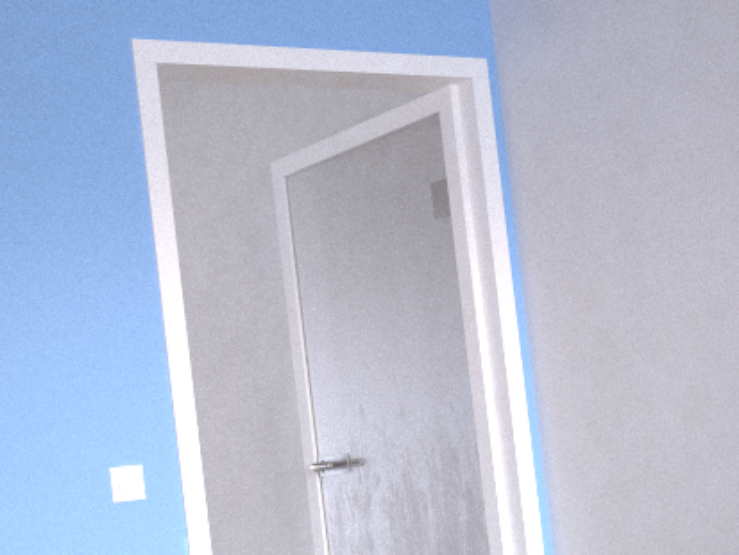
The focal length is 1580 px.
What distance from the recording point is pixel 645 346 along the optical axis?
3907mm

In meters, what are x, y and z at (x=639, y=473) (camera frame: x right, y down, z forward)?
(0.68, 0.49, 3.93)

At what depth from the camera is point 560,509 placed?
4197 mm

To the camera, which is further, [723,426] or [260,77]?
[260,77]

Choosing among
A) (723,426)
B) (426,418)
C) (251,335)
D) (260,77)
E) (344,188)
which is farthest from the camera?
(251,335)

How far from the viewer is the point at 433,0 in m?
4.33

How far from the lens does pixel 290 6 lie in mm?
4088

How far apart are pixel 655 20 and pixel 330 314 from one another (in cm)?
149

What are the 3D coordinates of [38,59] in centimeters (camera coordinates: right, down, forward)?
(-75, -49, 370)

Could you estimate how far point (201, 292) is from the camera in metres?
6.00

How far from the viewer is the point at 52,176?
3.67 metres

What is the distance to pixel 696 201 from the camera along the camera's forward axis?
375cm

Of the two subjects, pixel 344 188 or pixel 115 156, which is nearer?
pixel 115 156

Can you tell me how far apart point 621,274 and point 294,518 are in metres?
1.92

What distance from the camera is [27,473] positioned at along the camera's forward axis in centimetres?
351

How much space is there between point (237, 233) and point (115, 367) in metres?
2.10

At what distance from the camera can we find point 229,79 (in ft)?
13.4

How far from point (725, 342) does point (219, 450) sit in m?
2.70

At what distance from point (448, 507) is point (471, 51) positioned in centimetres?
125

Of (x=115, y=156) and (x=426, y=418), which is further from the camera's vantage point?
(x=426, y=418)

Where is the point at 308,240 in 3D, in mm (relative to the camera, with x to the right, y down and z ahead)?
(-189, -111, 4975)

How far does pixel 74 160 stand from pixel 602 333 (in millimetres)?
1378

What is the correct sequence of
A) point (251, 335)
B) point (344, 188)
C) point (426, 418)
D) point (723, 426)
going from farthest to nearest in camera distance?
point (251, 335) → point (344, 188) → point (426, 418) → point (723, 426)
